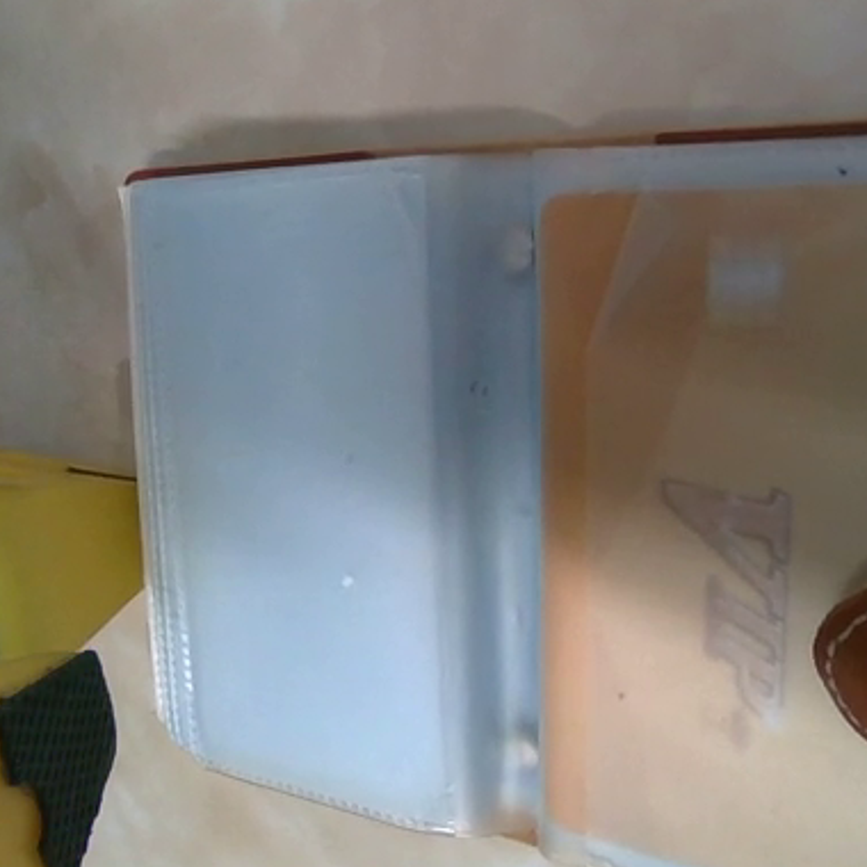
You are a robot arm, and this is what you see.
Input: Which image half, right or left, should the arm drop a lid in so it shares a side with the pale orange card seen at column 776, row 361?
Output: right
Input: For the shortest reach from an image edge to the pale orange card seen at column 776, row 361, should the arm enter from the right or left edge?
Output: right
